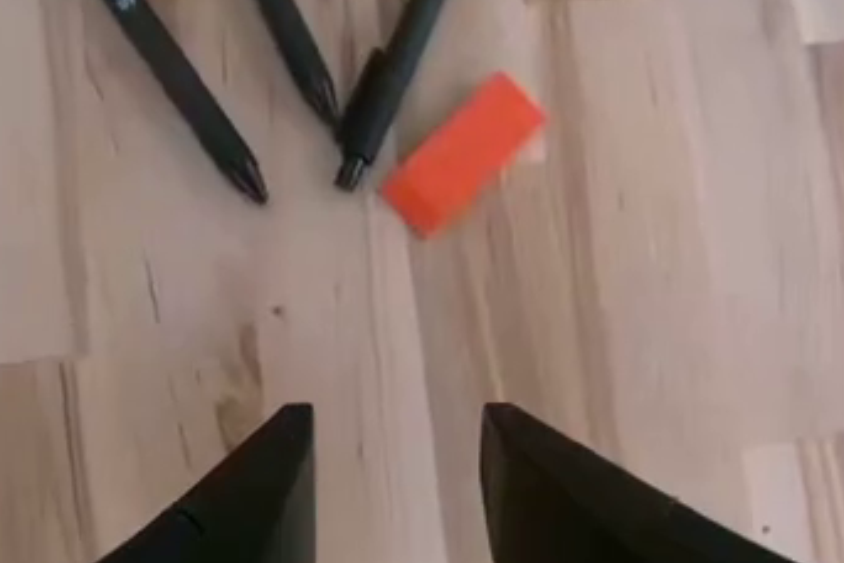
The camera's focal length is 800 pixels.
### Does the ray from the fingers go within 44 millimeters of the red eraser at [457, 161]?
Yes

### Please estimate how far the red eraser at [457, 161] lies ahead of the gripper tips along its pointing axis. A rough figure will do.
12 centimeters

